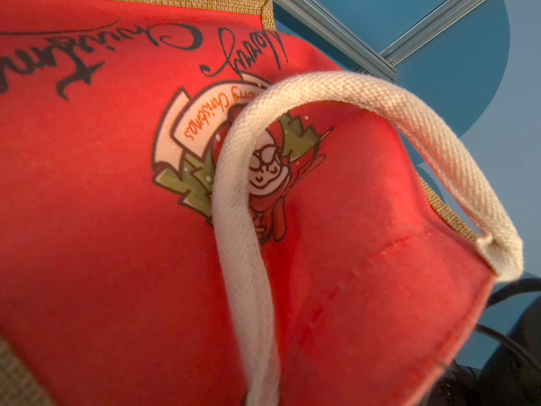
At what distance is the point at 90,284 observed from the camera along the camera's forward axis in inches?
3.58

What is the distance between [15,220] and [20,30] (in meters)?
0.07

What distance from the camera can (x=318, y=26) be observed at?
51.9 cm

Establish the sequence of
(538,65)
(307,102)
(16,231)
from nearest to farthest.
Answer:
1. (16,231)
2. (307,102)
3. (538,65)

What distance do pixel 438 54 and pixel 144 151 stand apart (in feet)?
2.29

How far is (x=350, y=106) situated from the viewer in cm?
13.6

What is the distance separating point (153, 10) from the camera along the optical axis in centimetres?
14.6

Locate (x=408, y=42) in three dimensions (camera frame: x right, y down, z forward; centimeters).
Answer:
(30.1, -32.7, 62.0)

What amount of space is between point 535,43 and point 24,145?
729 millimetres

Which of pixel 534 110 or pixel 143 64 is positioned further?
pixel 534 110

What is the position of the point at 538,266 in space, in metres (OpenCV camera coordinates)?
(0.487, 0.108, 0.522)

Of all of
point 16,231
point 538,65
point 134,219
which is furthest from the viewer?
point 538,65

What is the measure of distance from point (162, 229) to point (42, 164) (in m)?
0.04

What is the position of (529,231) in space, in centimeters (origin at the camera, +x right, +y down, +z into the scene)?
(47.6, 4.8, 52.7)

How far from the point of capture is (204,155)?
0.426 feet

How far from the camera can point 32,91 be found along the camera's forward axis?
3.84 inches

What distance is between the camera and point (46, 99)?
9.9 centimetres

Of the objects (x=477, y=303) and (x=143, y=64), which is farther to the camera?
(x=143, y=64)

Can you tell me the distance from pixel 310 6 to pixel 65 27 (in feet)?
1.54

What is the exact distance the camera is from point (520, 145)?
0.53m

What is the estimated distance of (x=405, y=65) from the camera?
0.66 meters

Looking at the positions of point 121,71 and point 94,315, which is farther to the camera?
point 121,71

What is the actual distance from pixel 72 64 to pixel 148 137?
3.5 cm
